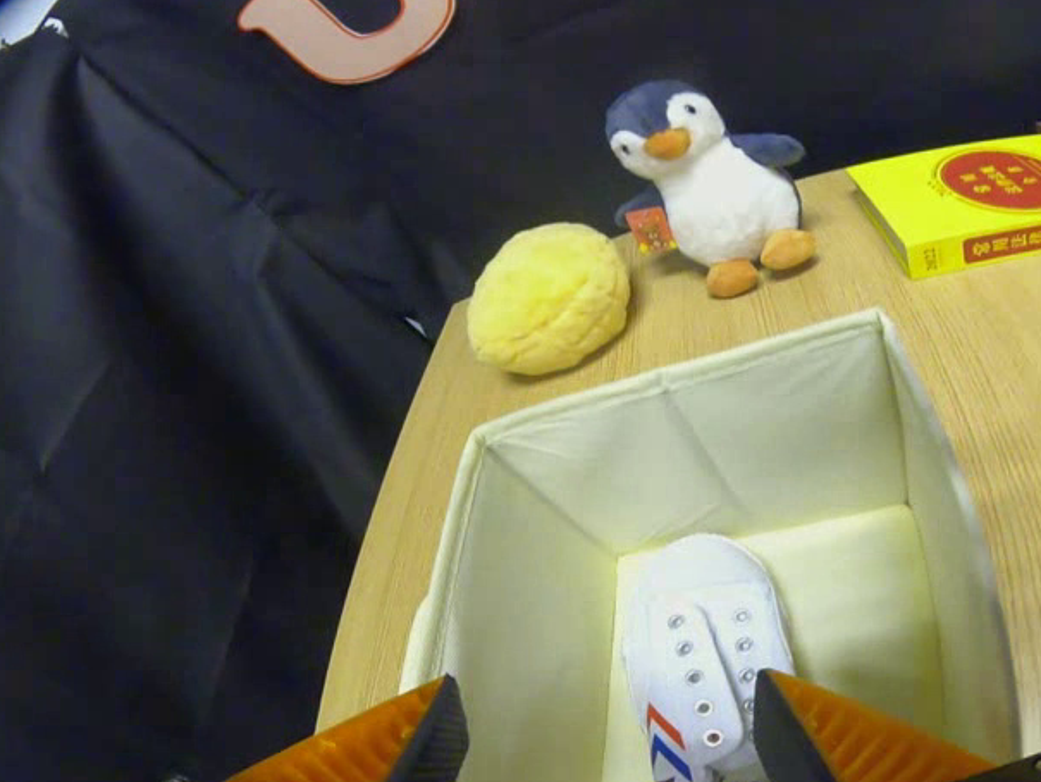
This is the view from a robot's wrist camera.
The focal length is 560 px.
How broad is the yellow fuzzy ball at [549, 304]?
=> approx. 14.8 cm
